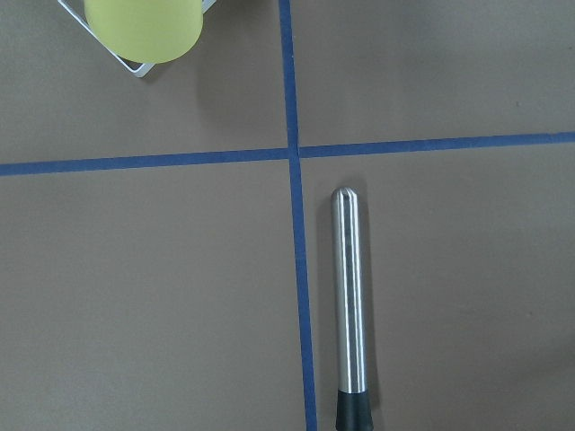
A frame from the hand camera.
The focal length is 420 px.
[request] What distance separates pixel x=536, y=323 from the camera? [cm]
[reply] Its depth is about 38.3 cm.
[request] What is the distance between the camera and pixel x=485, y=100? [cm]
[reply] The depth is 37.7 cm.
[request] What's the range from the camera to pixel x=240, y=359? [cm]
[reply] Estimated at 37.0 cm.
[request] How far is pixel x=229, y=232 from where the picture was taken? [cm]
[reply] I'd estimate 36.8 cm.
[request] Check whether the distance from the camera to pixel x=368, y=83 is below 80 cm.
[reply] yes
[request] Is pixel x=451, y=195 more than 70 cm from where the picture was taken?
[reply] no
